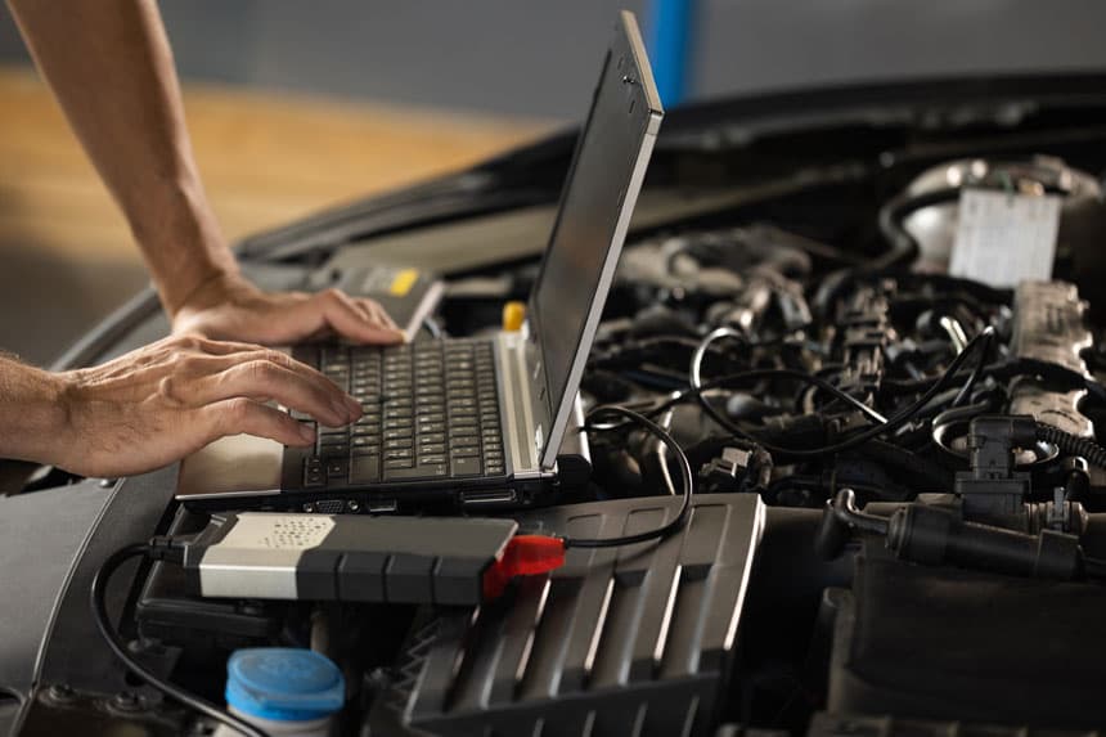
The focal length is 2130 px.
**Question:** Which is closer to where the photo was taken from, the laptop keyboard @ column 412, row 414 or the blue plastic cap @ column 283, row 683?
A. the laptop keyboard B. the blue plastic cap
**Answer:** B

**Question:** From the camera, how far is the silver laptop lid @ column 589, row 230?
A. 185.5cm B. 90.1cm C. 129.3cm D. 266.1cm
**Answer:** C

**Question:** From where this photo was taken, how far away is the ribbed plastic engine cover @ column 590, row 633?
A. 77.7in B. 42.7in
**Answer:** B

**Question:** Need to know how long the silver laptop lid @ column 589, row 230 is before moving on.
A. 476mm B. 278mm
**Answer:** B

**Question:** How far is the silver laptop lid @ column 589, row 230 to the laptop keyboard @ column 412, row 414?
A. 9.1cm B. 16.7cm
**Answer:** B

